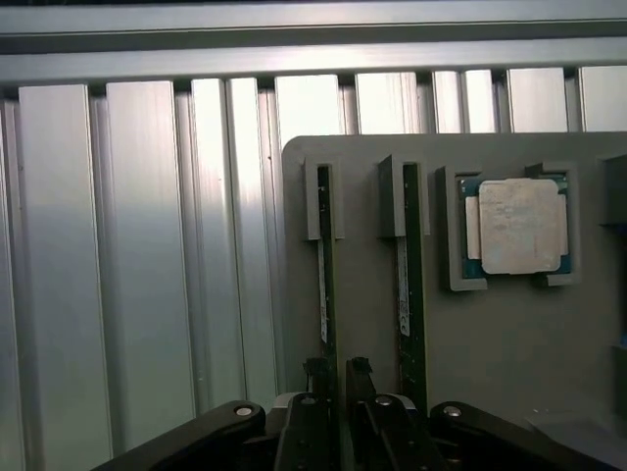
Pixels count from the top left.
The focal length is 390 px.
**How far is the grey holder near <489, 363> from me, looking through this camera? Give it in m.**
0.186 m

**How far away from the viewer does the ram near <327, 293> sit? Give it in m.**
0.160 m

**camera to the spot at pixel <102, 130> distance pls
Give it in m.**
0.185 m

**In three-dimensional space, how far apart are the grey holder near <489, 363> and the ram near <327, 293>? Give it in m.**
0.092 m

